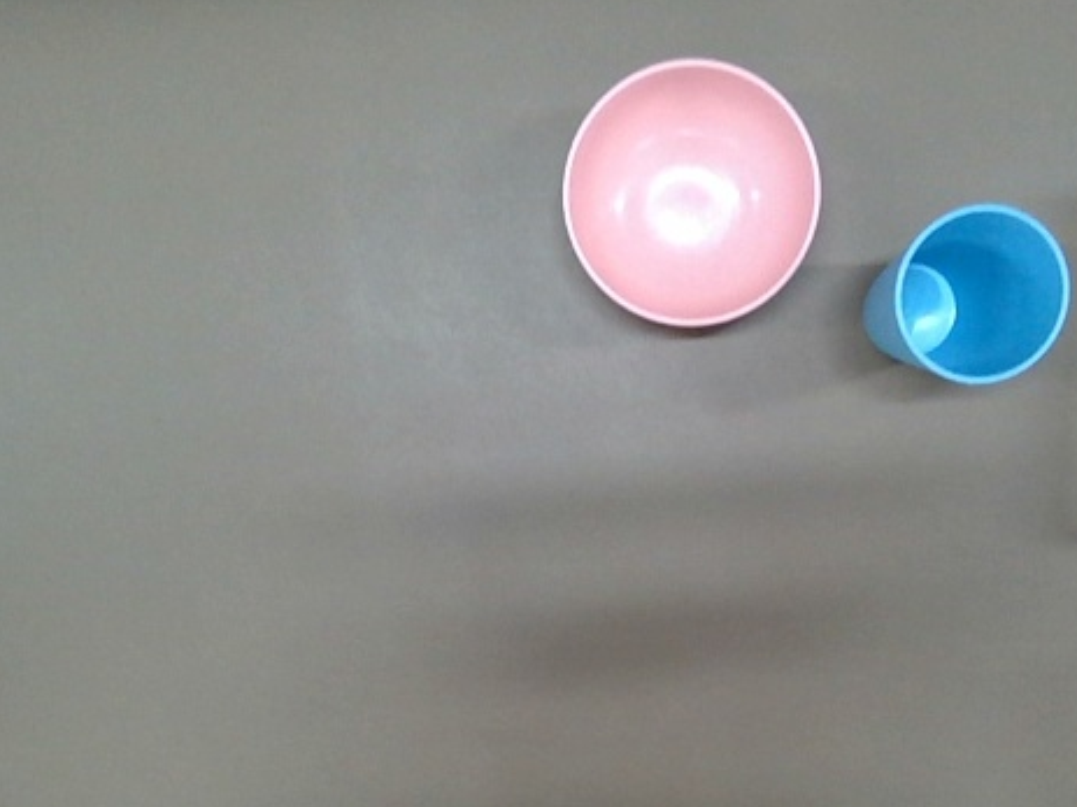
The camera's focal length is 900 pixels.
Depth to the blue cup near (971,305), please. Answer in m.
approximately 0.507 m

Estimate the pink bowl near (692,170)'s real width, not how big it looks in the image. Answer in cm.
approximately 13.3 cm

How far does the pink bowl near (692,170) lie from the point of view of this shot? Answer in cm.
approximately 50.4 cm

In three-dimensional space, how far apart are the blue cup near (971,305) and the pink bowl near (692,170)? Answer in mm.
approximately 175 mm

